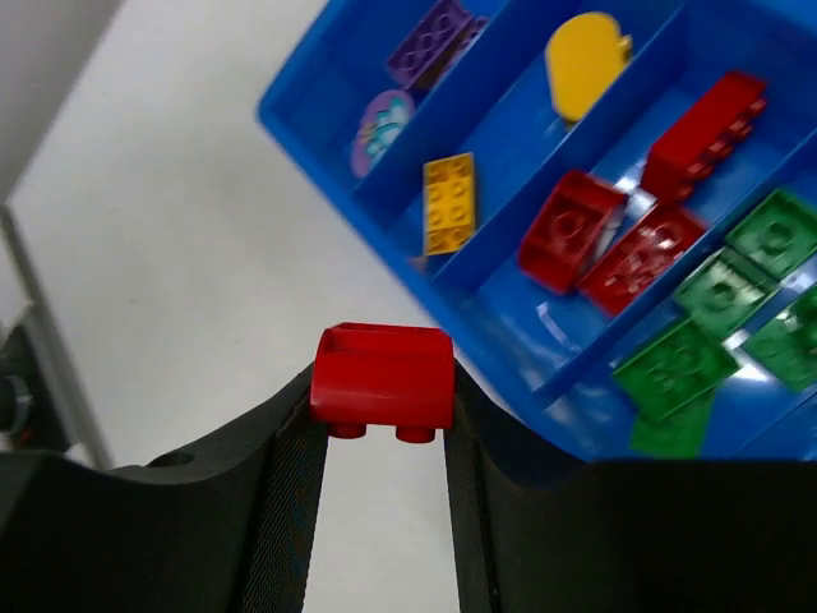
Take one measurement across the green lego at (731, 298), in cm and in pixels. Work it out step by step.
Actual span ≈ 3.2 cm
Edges: (701, 267), (750, 317)
Span in pixels = √((750 - 701)² + (317 - 267)²) = 70 px
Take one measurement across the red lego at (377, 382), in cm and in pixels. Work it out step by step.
Actual span ≈ 3.2 cm
Edges: (313, 378), (454, 387)
Span in pixels = √((454 - 313)² + (387 - 378)²) = 141 px
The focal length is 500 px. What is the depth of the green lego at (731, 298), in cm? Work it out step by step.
Depth = focal length × actual span / span in pixels = 500 × 3.2 / 70 = 22.9 cm
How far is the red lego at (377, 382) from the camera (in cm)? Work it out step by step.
Depth = focal length × actual span / span in pixels = 500 × 3.2 / 141 = 11.3 cm
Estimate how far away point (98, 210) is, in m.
0.560
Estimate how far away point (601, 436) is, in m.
0.275
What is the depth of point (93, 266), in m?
0.552
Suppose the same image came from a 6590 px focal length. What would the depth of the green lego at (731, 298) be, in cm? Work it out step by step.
Depth = focal length × actual span / span in pixels = 6590 × 3.2 / 70 = 301.3 cm
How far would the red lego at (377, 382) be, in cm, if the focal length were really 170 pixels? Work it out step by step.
Depth = focal length × actual span / span in pixels = 170 × 3.2 / 141 = 3.9 cm
